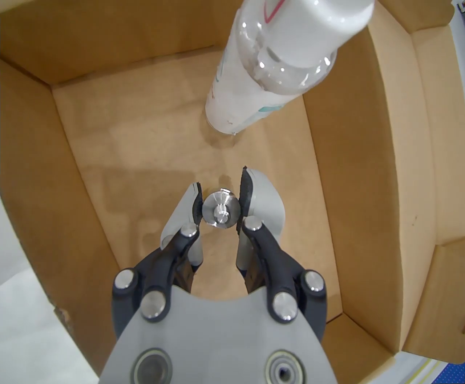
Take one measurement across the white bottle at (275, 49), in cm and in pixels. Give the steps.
True size ≈ 3.9 cm
Edge pixels: (234, 17), (318, 83)
Apparent size = √((318 − 234)² + (83 − 17)²) = 107 px
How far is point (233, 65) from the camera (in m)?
0.070
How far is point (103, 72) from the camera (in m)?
0.126
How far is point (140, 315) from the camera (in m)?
0.054
